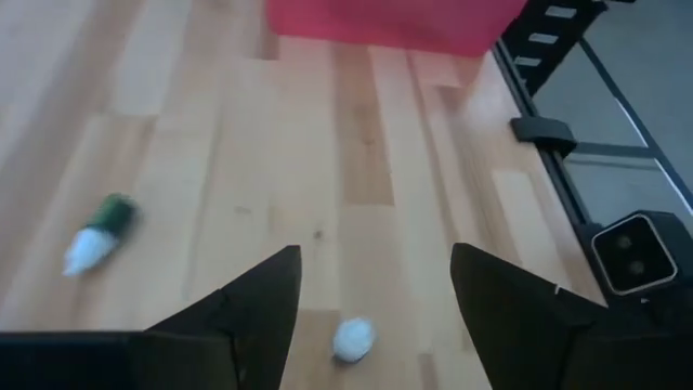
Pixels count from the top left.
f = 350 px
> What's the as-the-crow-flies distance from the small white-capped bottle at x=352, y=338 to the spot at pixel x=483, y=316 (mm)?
123 mm.
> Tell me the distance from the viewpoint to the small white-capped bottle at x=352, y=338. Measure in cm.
19.5 cm.
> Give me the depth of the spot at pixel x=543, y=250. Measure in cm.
26.4 cm.
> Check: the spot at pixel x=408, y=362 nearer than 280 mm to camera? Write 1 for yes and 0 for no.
1
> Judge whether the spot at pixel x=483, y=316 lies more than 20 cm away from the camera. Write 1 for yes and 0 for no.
0
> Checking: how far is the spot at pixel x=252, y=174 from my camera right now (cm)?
25.9 cm.
